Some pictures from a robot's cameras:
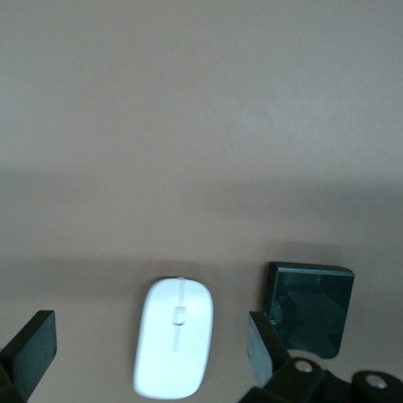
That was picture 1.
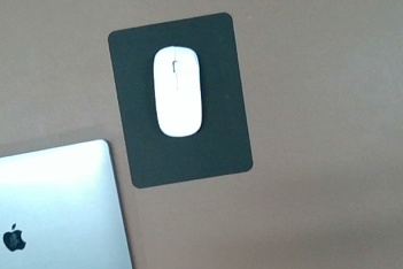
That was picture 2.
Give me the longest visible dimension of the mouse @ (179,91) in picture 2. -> 112mm
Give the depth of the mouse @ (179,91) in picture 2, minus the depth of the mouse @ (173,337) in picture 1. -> 295mm
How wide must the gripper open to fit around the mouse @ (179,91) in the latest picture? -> 58mm
